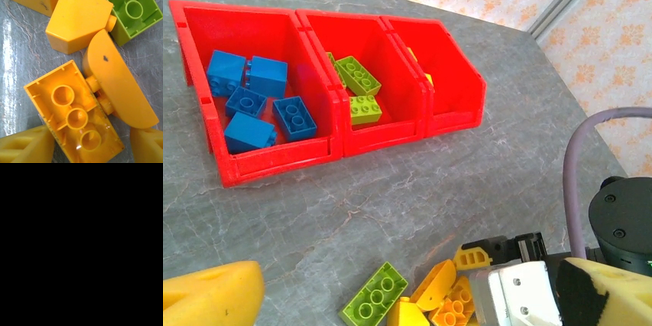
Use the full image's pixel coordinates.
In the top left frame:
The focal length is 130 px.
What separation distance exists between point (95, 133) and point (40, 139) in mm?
30

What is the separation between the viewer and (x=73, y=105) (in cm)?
7.7

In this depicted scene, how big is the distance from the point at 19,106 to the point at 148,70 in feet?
0.34

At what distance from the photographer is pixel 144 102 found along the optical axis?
0.230 feet

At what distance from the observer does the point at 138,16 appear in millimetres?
87

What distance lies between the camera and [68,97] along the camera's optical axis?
80 millimetres

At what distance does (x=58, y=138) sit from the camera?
0.07m

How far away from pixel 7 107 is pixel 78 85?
0.177ft

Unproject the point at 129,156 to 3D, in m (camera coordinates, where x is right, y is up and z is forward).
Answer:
(0.039, -0.061, 0.104)

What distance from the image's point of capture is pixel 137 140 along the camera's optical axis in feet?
0.26

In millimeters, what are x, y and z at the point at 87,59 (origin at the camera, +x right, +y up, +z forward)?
(3, 12, 72)

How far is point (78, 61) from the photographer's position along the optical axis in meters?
0.10

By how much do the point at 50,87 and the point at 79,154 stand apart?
0.04 meters

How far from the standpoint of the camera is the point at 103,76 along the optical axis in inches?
2.71

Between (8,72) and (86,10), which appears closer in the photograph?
(86,10)

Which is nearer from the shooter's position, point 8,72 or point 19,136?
point 19,136
